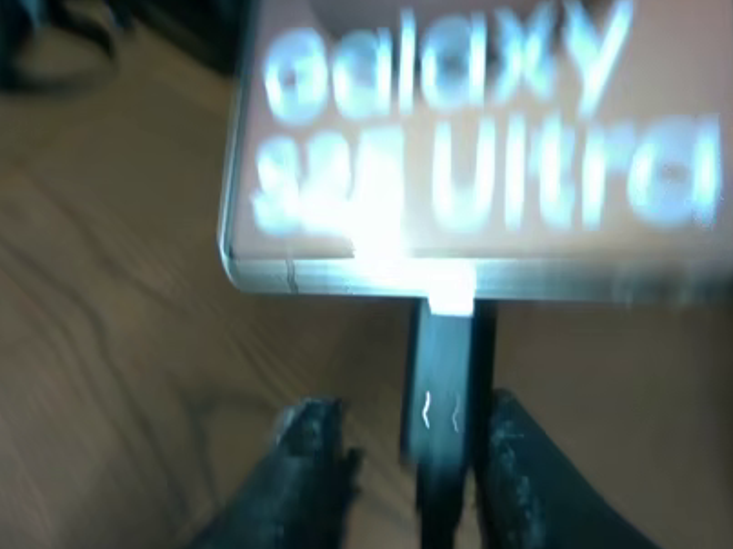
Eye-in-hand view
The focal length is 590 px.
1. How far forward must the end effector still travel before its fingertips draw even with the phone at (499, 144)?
About 6 millimeters.
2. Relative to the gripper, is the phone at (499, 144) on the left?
No
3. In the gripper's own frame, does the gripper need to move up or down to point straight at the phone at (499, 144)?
Up.
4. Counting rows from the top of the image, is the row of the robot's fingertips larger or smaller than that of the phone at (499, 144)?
Larger.
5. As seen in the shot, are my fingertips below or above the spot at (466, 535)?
Above.
